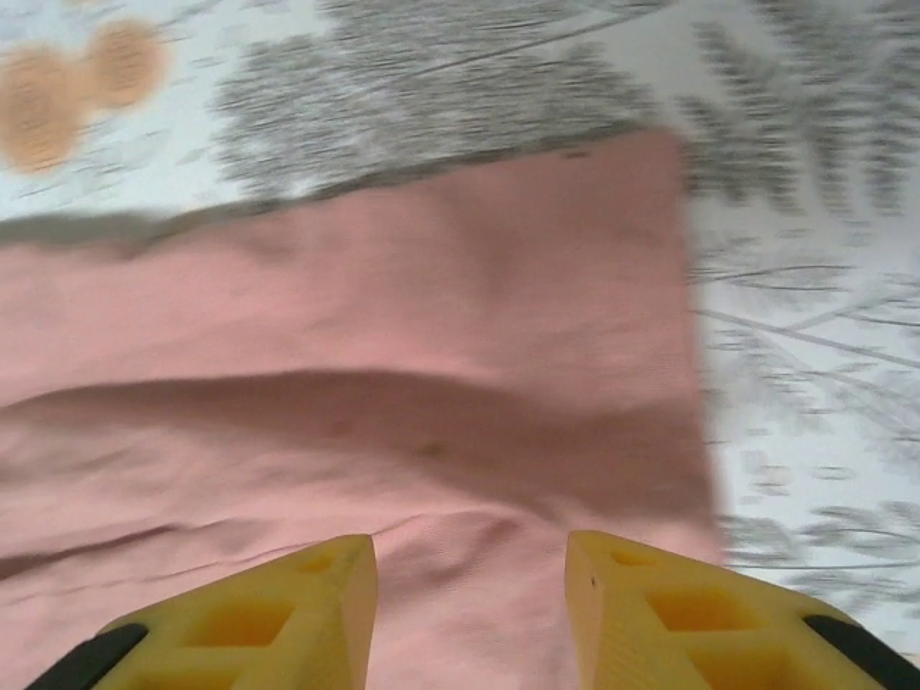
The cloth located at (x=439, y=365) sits 0.096 metres from the gripper's fingertips.
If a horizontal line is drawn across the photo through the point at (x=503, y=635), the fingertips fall above it.
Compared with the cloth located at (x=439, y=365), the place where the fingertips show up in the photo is lower.
